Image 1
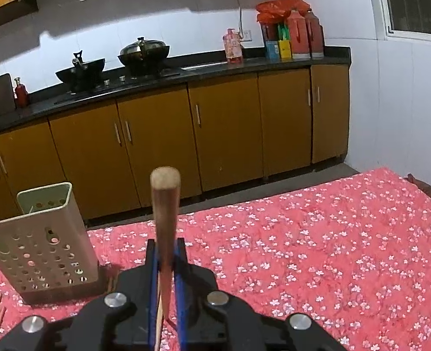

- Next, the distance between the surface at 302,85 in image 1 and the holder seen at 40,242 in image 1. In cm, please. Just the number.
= 164
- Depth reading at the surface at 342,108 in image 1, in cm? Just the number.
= 172
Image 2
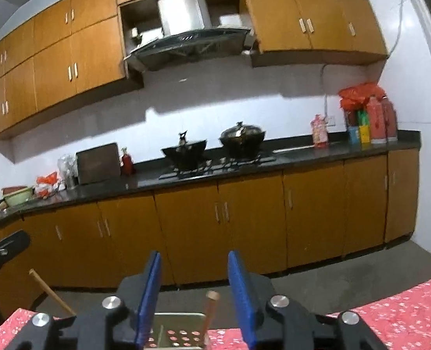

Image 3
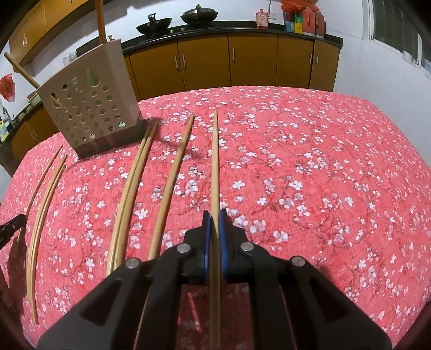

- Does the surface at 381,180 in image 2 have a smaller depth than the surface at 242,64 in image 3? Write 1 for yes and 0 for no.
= 0
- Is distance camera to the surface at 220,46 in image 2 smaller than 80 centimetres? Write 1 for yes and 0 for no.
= 0
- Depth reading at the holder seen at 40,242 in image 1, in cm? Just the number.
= 25
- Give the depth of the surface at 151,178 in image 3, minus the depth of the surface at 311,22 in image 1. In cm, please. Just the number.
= -146
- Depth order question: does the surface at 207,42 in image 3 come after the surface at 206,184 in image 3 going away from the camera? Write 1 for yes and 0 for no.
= 1
